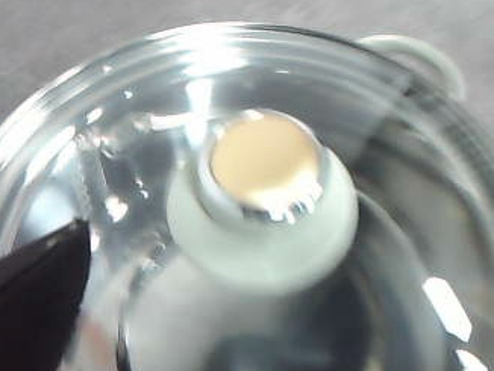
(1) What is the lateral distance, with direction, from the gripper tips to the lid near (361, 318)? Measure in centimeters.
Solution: 2 cm right
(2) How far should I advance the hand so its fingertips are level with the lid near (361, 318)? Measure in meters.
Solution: 0.18 m
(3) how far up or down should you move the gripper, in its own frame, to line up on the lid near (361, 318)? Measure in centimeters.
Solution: 16 cm down
